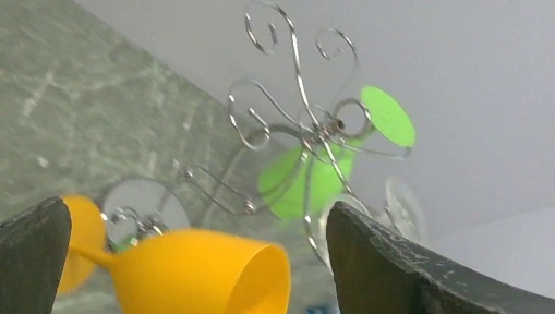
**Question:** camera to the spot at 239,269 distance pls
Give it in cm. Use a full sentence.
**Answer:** From where the picture was taken, the spot at 239,269 is about 24.5 cm away.

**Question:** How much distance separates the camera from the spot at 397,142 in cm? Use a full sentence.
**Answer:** From the look of it, the spot at 397,142 is 47.9 cm from the camera.

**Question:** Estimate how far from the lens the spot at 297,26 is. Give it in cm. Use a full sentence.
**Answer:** The distance between the camera and the spot at 297,26 comes out to 70.9 cm.

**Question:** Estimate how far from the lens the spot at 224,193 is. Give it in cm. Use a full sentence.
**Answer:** The camera depth at the spot at 224,193 is 75.9 cm.

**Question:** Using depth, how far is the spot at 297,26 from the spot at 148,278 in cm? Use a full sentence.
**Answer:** The actual distance between the spot at 297,26 and the spot at 148,278 is close to 53.4 cm.

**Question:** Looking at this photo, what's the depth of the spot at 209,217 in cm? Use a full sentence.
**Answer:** The camera depth at the spot at 209,217 is 71.8 cm.

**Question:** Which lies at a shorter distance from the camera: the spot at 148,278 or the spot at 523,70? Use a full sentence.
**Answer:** The spot at 148,278 and the spot at 523,70 differ in depth, and the closer of them is the spot at 148,278.

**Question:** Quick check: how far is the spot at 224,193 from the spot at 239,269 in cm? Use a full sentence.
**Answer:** The spot at 224,193 and the spot at 239,269 are 51.8 cm apart.

